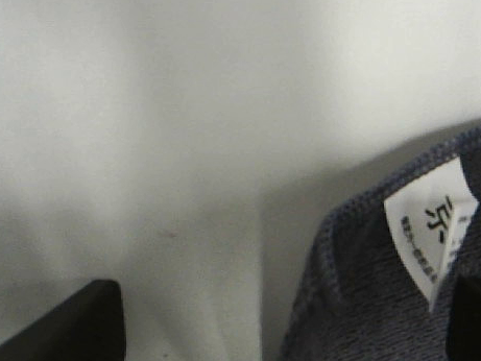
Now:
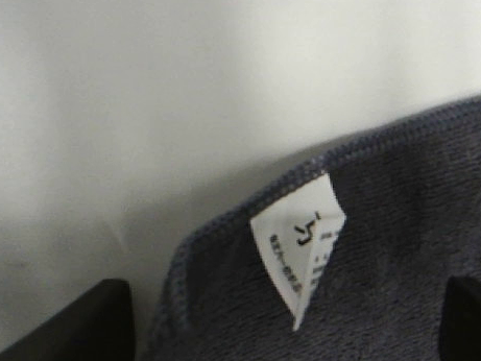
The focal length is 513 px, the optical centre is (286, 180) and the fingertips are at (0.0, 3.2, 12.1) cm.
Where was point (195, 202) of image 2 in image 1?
[320, 185]
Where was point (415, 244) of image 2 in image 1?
out of view
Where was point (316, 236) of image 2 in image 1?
[454, 218]
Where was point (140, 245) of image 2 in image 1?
[272, 223]
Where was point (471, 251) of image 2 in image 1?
out of view
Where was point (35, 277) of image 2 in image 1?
[184, 246]
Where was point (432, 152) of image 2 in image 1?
out of view
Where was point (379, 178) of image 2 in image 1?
out of view
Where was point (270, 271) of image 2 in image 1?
[401, 253]
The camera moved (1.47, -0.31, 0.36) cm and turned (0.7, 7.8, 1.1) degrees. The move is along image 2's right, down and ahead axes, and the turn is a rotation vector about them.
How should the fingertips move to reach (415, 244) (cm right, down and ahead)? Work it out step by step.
Same point in image 1: out of view, so can't triangulate
Depth by eye ~ 14.3 cm
Right of the camera = (x - centre x) * depth / focal length = (415 - 286) * 14.3 / 513 = 3.6 cm
Down from the camera = (y - centre y) * depth / focal length = (244 - 180) * 14.3 / 513 = 1.8 cm
Offset = (right, down, depth) - fingertips = (3.6, 1.8, 14.3) - (0.0, 3.2, 12.1) = (3.6, -1.4, 2.2) cm
Between the fingers? no
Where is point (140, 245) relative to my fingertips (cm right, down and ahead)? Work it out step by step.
Same point in image 1: (272, 223)
Lens distortion: small
Without the rotation = (272, 223) rotated by (-0.7, -7.8, -1.1) degrees = (202, 231)
Shift in x = 202 - 140 = 62 px
Pixels from centre = 202 - 286 = -84 px
Depth = (focal length * move right - pixels from centre * move ahead) / shift = (513 * 1.47 - (-84) * 0.36) / 62 = (754.11 - (-30.24)) / 62 = 784.35 / 62 = 12.7 cm
Right of the camera = (x - centre x) * depth / focal length = (140 - 286) * 12.7 / 513 = -3.6 cm
Down from the camera = (y - centre y) * depth / focal length = (245 - 180) * 12.7 / 513 = 1.6 cm
Offset = (right, down, depth) - fingertips = (-3.6, 1.6, 12.7) - (0.0, 3.2, 12.1) = (-3.6, -1.6, 0.6) cm
Between the fingers? maybe
